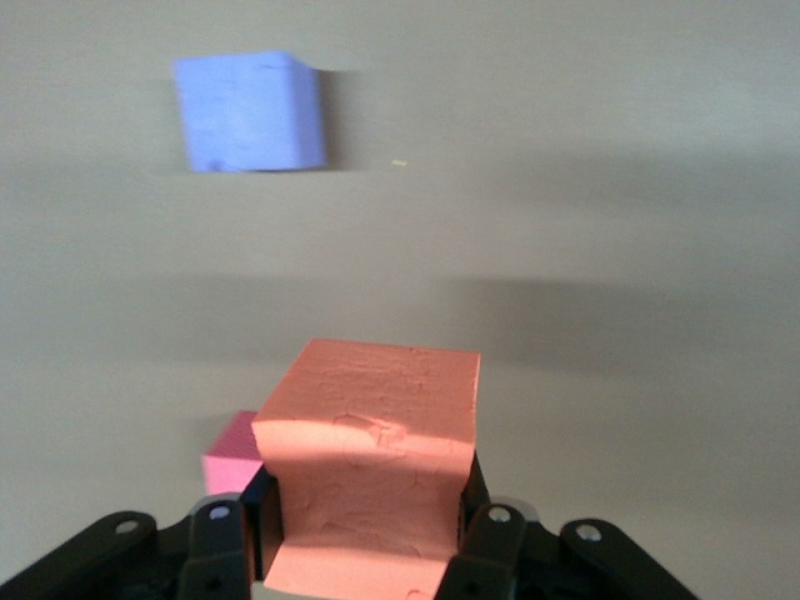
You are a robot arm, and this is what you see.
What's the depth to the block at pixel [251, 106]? about 25.5 centimeters
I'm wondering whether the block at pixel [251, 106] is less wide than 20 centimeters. yes
